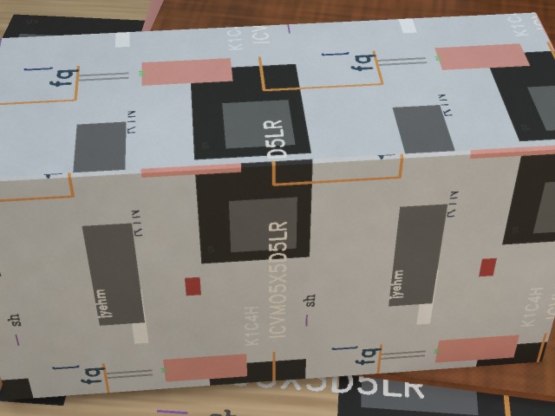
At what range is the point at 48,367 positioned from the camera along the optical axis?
1.026ft

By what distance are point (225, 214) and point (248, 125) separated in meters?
0.03

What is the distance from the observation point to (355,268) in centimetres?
29.5

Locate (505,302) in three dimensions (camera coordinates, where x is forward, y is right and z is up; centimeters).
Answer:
(31.1, 6.8, -2.8)

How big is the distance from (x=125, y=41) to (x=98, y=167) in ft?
0.19

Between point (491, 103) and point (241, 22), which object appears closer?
point (491, 103)

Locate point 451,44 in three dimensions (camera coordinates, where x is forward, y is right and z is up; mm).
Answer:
(304, 51, 48)

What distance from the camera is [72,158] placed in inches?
10.48

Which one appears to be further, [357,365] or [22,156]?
[357,365]

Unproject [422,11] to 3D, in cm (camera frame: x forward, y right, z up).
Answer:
(48.4, 6.8, 9.2)

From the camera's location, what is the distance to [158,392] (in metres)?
0.33

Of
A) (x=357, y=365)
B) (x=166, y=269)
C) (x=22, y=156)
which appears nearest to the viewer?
(x=22, y=156)

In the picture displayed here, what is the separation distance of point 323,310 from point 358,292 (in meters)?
0.01

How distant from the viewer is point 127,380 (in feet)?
1.05

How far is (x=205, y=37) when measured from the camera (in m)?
0.31

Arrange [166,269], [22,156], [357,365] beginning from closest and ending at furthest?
1. [22,156]
2. [166,269]
3. [357,365]

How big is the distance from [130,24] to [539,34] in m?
0.23

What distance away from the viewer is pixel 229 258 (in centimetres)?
28.7

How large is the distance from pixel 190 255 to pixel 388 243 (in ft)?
0.18

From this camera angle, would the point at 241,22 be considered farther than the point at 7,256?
Yes

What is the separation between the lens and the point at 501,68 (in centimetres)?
29.5

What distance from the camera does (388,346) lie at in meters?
0.32

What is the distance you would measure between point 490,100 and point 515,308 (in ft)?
0.22
